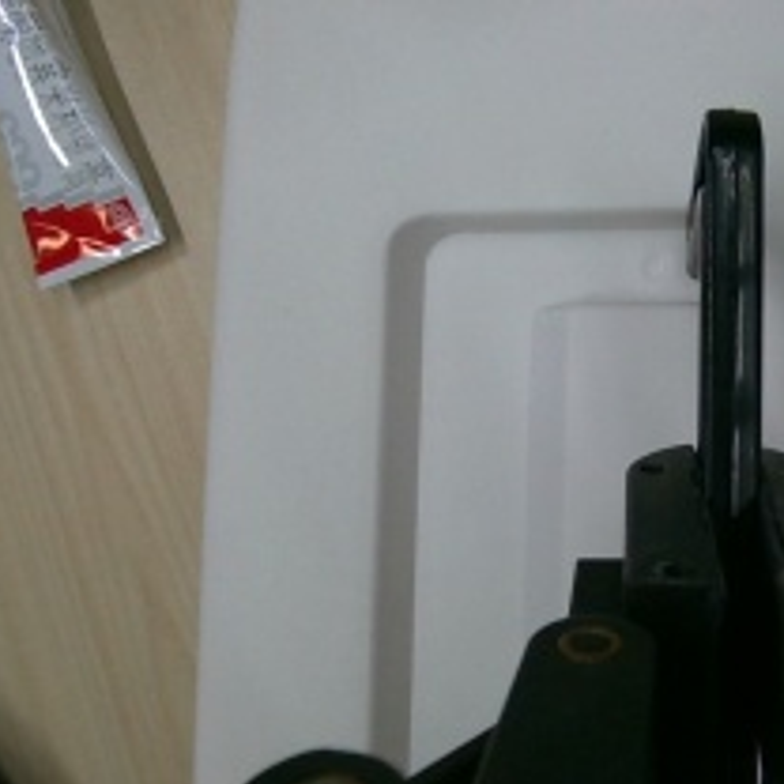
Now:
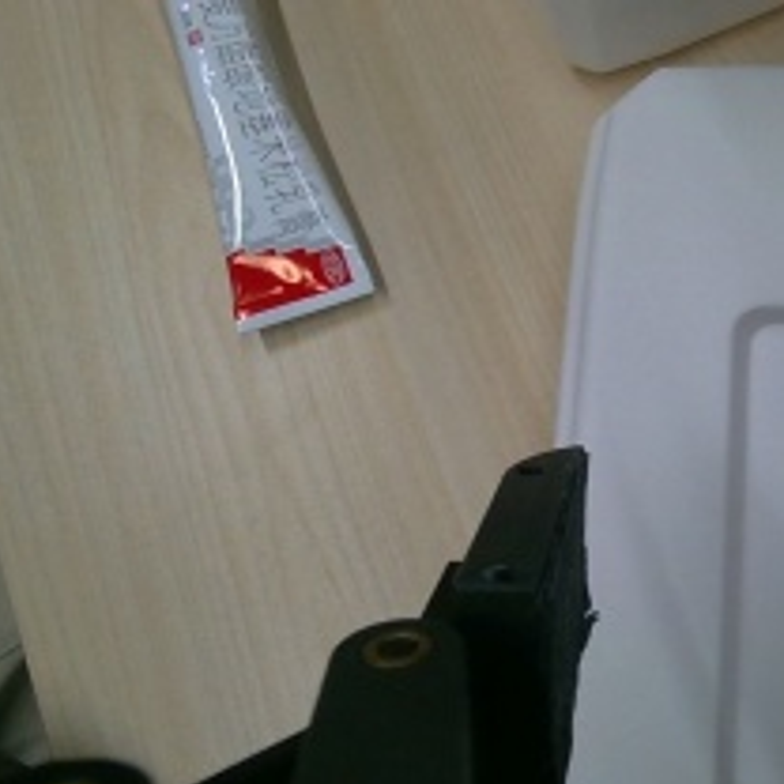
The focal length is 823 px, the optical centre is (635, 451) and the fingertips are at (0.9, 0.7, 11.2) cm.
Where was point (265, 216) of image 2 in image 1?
[51, 171]
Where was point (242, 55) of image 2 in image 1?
[12, 1]
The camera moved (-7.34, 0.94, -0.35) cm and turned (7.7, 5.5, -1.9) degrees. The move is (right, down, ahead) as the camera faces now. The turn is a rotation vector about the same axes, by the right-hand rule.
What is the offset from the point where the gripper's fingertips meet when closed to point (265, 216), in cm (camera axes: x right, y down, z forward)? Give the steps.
Same point in image 1: (51, 171)
Lens distortion: small
Without the rotation = (51, 171) rotated by (-7.7, -5.5, 1.9) degrees = (-42, 253)
Parallax in x = -42 - 265 = -307 px
Pixels from centre = -42 - 635 = -677 px
Depth = (focal length * move right - pixels from centre * move ahead) / parallax = (823 * (-7.34) - (-677) * (-0.35)) / (-307) = (-6040.82 - 236.95) / (-307) = -6277.77 / (-307) = 20.4 cm
Right of the camera = (x - centre x) * depth / focal length = (265 - 635) * 20.4 / 823 = -9.2 cm
Down from the camera = (y - centre y) * depth / focal length = (216 - 451) * 20.4 / 823 = -5.8 cm
From the fingertips = (right, down, depth) - fingertips = (-9.2, -5.8, 20.4) - (0.9, 0.7, 11.2) = (-10.1, -6.5, 9.2) cm
Is that point where the fingertips would close? no
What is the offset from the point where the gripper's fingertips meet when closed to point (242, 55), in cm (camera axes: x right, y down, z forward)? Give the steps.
Same point in image 1: (12, 1)
Lens distortion: small
Without the rotation = (12, 1) rotated by (-7.7, -5.5, 1.9) degrees = (-60, 86)
Parallax in x = -60 - 242 = -302 px
Pixels from centre = -60 - 635 = -695 px
Depth = (focal length * move right - pixels from centre * move ahead) / parallax = (823 * (-7.34) - (-695) * (-0.35)) / (-302) = (-6040.82 - 243.25) / (-302) = -6284.07 / (-302) = 20.8 cm
Right of the camera = (x - centre x) * depth / focal length = (242 - 635) * 20.8 / 823 = -9.9 cm
Down from the camera = (y - centre y) * depth / focal length = (55 - 451) * 20.8 / 823 = -10.0 cm
From the fingertips = (right, down, depth) - fingertips = (-9.9, -10.0, 20.8) - (0.9, 0.7, 11.2) = (-10.8, -10.7, 9.6) cm
Is that point where the fingertips would close? no
